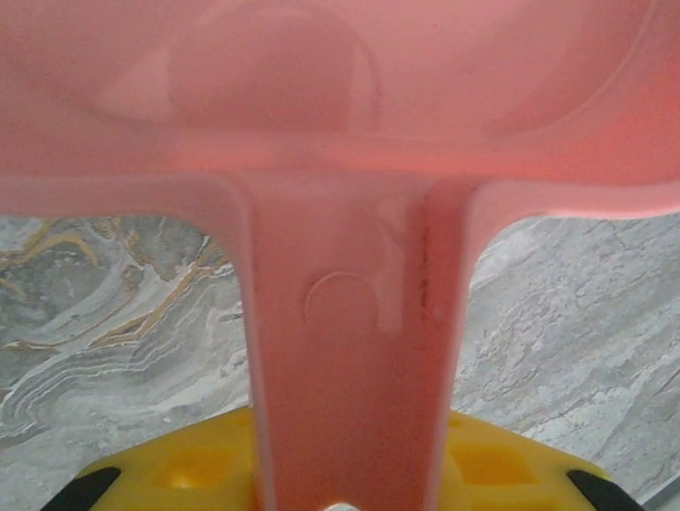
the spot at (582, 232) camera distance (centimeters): 17.5
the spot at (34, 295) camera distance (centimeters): 13.9
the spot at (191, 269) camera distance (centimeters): 14.7
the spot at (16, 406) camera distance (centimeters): 15.0
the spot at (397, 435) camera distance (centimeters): 6.3
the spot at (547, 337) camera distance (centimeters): 19.0
